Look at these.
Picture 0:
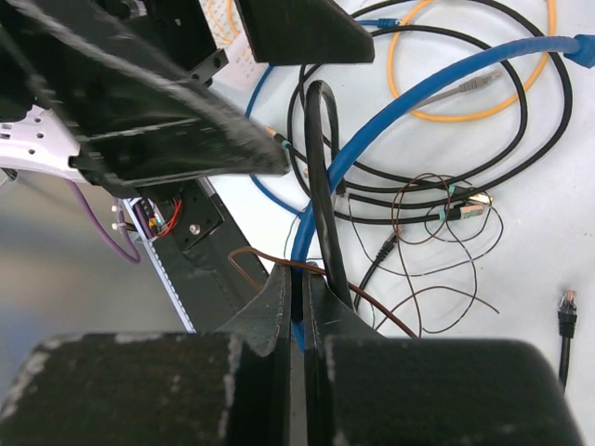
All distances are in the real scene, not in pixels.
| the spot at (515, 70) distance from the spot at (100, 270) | 59 centimetres. |
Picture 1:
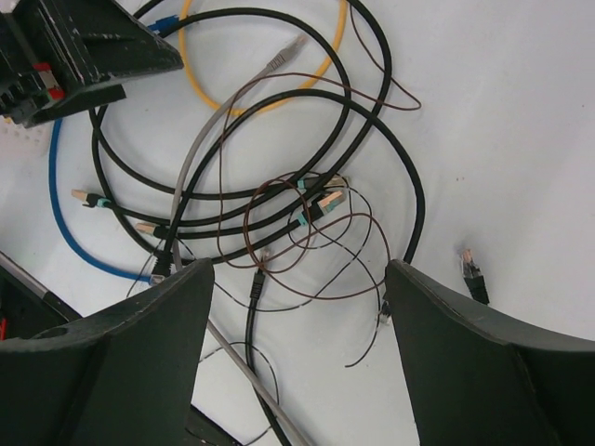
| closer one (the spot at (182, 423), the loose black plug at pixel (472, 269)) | The spot at (182, 423). |
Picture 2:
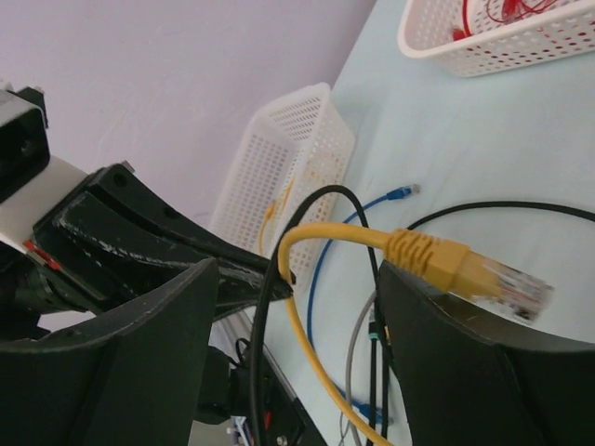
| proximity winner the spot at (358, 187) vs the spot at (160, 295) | The spot at (160, 295). |
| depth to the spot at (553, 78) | 36 centimetres. |
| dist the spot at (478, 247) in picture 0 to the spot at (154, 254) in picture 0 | 41 centimetres. |
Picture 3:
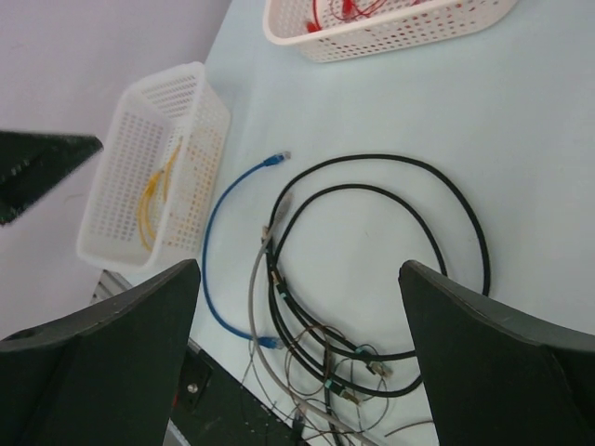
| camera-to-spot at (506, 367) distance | 7 centimetres. |
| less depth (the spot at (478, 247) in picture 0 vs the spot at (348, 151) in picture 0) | The spot at (348, 151) in picture 0. |
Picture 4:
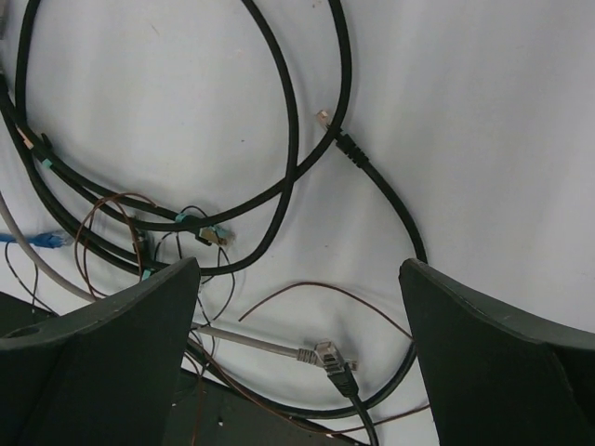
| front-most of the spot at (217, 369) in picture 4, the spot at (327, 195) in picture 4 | The spot at (327, 195) in picture 4. |
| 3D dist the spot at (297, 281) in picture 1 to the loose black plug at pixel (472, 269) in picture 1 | 14 centimetres. |
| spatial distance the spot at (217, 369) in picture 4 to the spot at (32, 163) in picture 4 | 23 centimetres. |
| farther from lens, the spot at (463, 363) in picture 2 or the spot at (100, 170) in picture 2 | The spot at (100, 170) in picture 2. |
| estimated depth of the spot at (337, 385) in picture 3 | 40 centimetres. |
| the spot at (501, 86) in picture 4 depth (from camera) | 20 centimetres. |
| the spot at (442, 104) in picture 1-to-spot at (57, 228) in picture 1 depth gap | 8 centimetres. |
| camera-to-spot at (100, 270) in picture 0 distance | 53 centimetres. |
